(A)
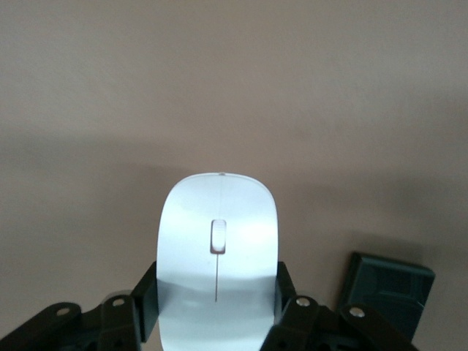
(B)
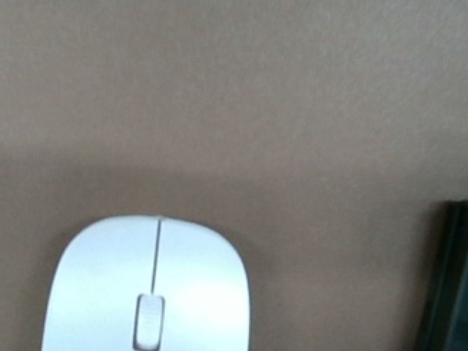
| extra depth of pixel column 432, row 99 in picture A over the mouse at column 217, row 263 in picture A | 9.9 centimeters |
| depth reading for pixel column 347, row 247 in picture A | 25.0 centimeters |
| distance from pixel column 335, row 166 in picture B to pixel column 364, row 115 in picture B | 1.6 centimeters |
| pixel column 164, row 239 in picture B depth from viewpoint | 14.6 centimeters |
